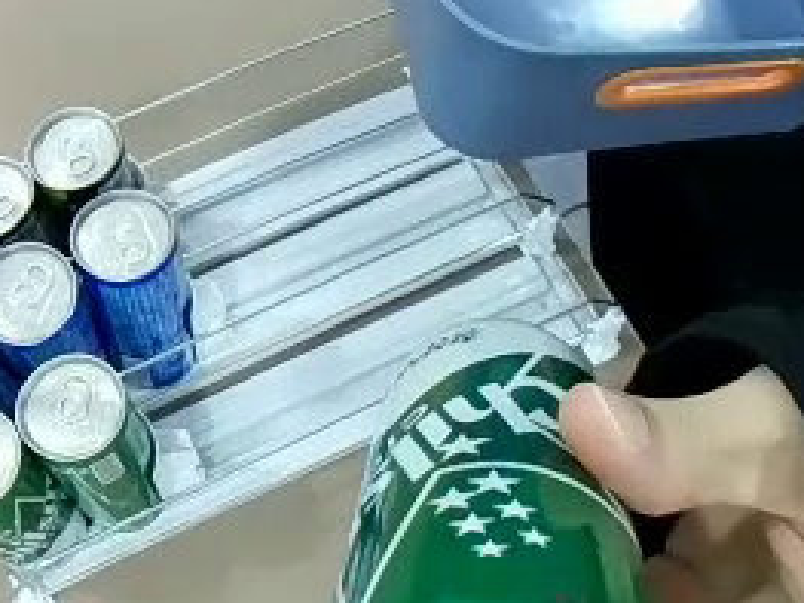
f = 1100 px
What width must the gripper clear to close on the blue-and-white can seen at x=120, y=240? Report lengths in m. I'd put it at 0.044m.
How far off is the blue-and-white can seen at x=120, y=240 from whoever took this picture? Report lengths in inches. Somewhere near 20.3in.
